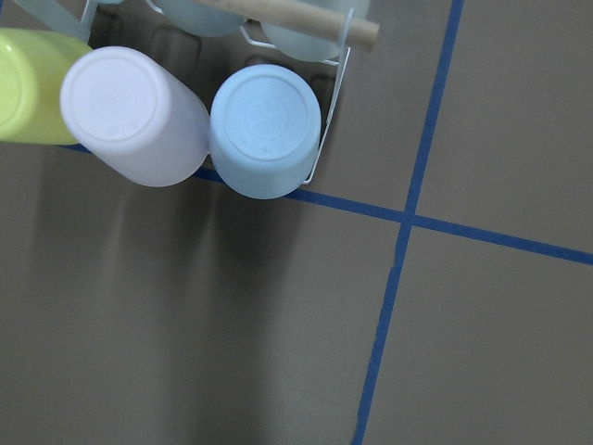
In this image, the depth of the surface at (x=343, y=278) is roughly 37.7 centimeters.
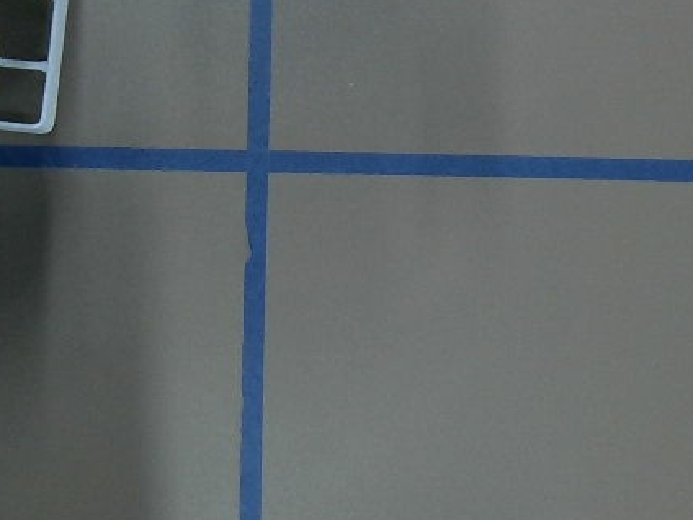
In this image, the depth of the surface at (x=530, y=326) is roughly 35.1 centimeters.
